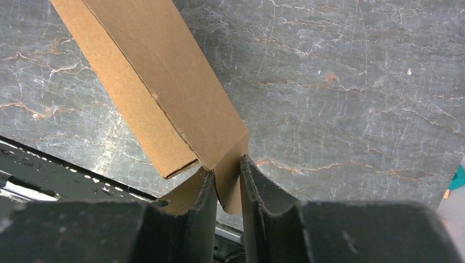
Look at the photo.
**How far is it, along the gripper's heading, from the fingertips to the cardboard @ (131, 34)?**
The cardboard @ (131, 34) is 1.1in ahead.

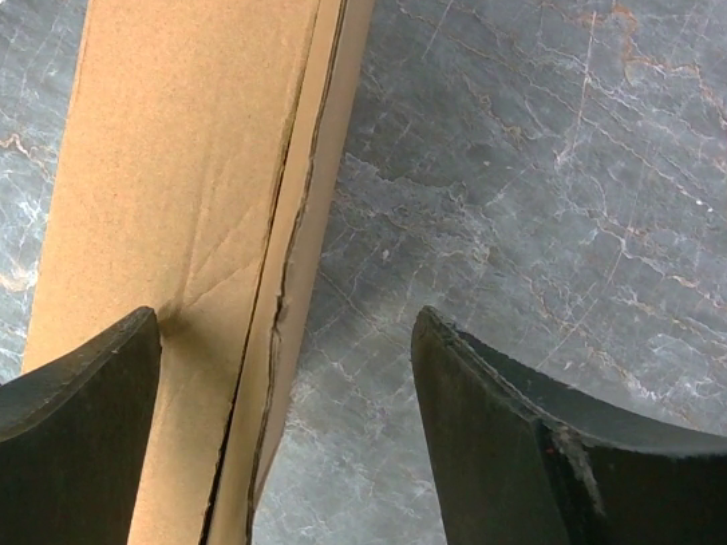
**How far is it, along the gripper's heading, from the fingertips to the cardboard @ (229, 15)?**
The cardboard @ (229, 15) is 2.2in ahead.

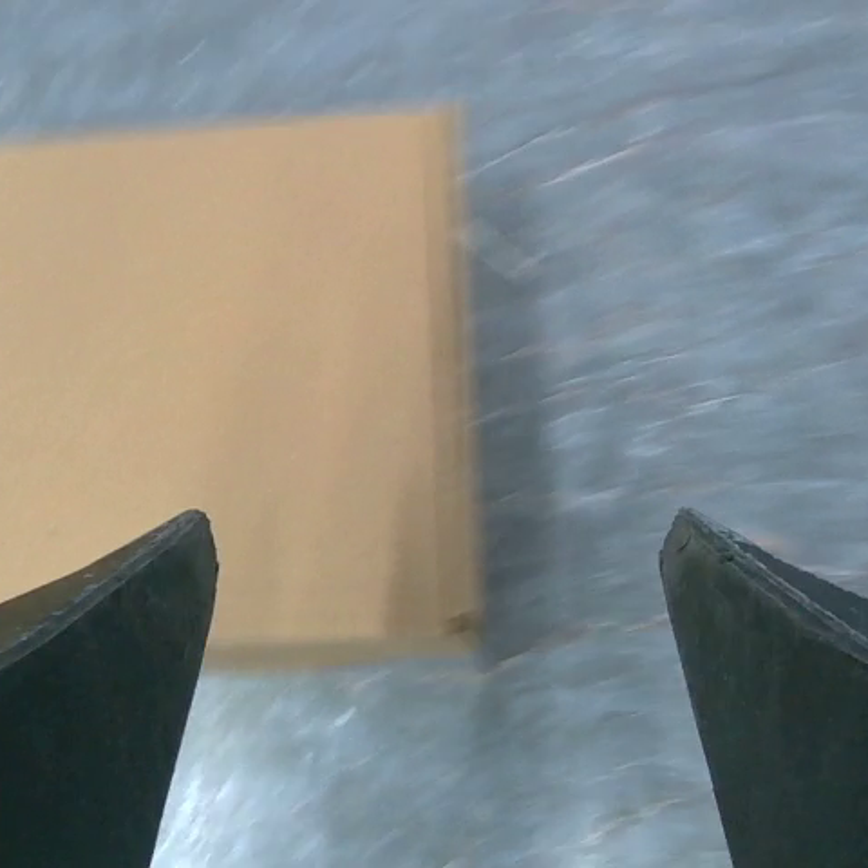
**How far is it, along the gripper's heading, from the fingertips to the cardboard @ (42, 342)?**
The cardboard @ (42, 342) is 3.9in ahead.

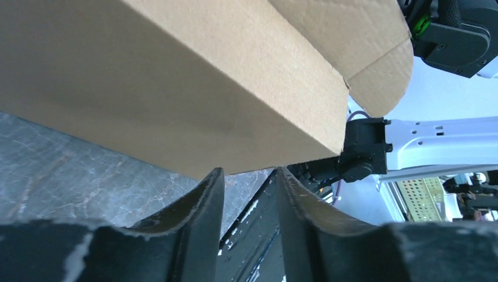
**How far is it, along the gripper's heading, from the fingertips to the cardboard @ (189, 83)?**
The cardboard @ (189, 83) is 0.8in ahead.

